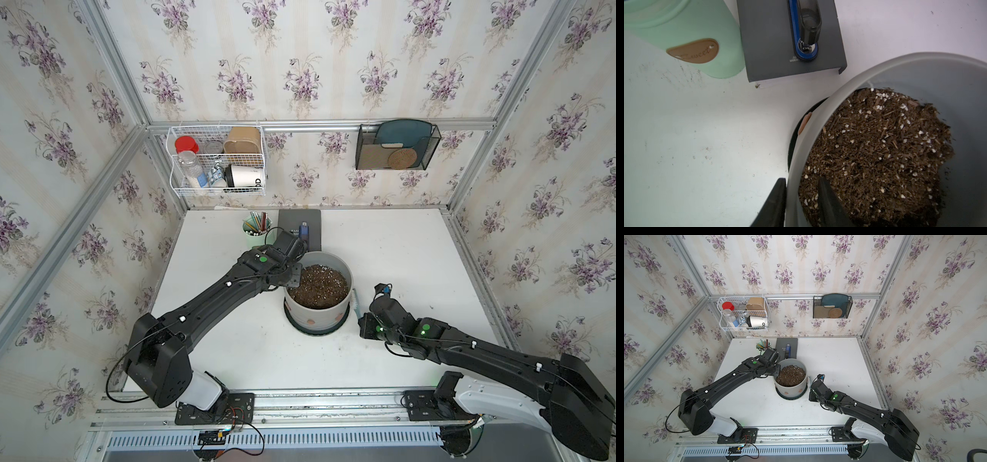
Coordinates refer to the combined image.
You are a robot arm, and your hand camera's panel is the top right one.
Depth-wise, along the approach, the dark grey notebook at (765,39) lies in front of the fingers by 19 centimetres.
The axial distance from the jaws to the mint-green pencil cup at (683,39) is 10 centimetres.
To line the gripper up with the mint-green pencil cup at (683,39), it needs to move 13 centimetres left.
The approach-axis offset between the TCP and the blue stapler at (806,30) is 13 centimetres.
